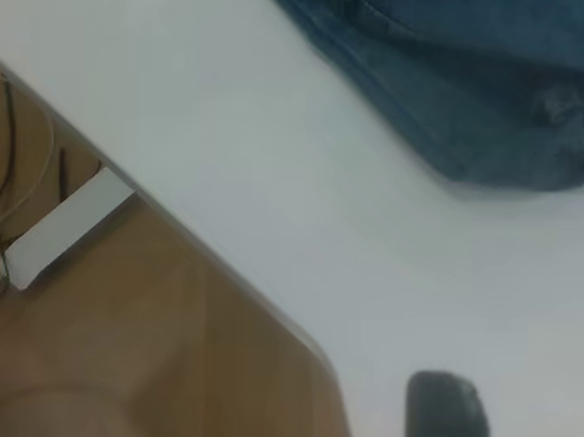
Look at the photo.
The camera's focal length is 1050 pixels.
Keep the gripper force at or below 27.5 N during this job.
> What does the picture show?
A blue piece of fabric lies on a pale tabletop above a brown floor, with a dark gripper tip at the bottom edge.
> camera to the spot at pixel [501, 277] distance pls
45.0 cm
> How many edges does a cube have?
Twelve edges
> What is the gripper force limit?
The gripper force limit is 27.5 N.
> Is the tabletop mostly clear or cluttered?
Mostly clear
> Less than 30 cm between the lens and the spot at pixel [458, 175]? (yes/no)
No
